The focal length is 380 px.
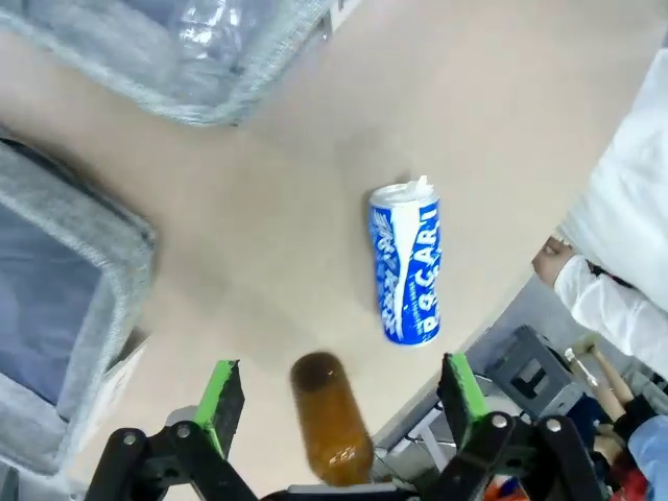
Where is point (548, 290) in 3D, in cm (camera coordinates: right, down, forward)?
(105.5, 15.3, 164.3)

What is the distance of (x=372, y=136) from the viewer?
0.27 m

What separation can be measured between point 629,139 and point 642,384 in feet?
10.20

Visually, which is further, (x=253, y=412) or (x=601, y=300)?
(x=601, y=300)

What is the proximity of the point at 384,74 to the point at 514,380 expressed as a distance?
1793 mm

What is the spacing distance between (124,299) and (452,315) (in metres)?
0.30

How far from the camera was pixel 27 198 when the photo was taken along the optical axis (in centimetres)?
15.6

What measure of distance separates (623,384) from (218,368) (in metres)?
2.31

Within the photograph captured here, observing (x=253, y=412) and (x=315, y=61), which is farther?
(x=253, y=412)

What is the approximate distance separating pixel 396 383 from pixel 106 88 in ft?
1.25

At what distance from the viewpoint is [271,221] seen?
284 mm

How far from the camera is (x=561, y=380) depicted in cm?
139.4

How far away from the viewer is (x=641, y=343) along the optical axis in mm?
386

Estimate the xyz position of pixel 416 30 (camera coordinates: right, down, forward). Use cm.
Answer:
(6.3, -17.5, 24.6)

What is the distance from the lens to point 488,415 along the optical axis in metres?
0.10

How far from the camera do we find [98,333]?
0.27m

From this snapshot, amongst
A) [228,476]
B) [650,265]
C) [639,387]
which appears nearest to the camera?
[228,476]

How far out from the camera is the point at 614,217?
0.41 metres

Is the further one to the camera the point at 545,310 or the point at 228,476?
the point at 545,310

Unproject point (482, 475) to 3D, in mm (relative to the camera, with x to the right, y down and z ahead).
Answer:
(34, 50, 72)

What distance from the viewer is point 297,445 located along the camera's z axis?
39.7cm

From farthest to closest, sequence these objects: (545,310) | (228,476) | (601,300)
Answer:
(545,310) > (601,300) > (228,476)

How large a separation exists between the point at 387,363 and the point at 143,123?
311 millimetres
